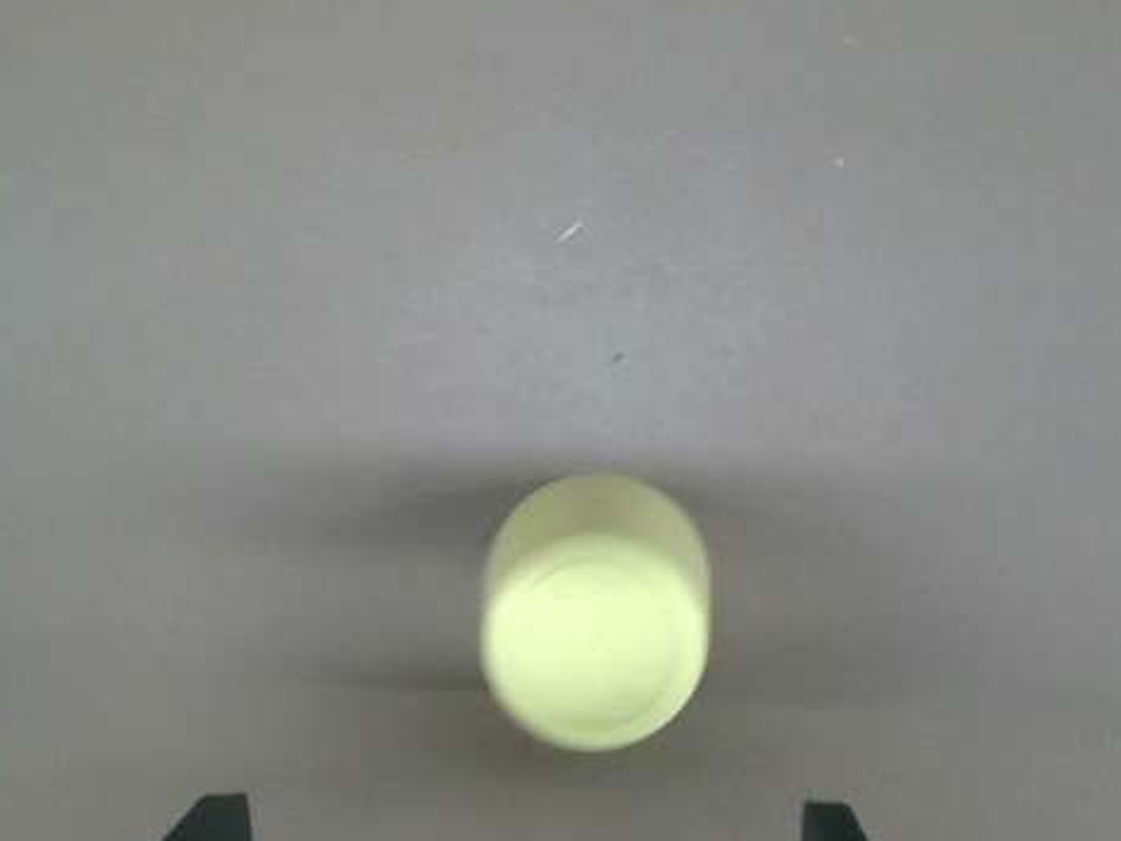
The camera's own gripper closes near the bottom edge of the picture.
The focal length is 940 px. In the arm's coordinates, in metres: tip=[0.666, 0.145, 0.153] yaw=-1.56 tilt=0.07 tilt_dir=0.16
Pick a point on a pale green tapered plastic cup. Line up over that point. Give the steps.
Pale green tapered plastic cup: pixel (595, 634)
Spot straight below the gripper: (555, 704)
Offset right in the image ≈ 0.010 m
Offset up in the image ≈ 0.018 m
Image right, in the arm's axes = (cos(yaw), sin(yaw)) = (cos(-1.56), sin(-1.56)) = (0.011, -1.000)
Image up, in the arm's axes = (-sin(yaw), cos(yaw)) = (1.000, 0.011)
Move = offset right * image right + offset up * image up = 0.010 * (0.011, -1.000) + 0.018 * (1.000, 0.011) = (0.018, -0.010) m
Target = tip + move = (0.666, 0.145) + (0.018, -0.010) = (0.684, 0.135) m
Distance to move = sqrt(0.018^2 + (-0.010)^2) = 0.021 m
Lined up already (within 0.02 m)? 0.021 >= 0.02, so no
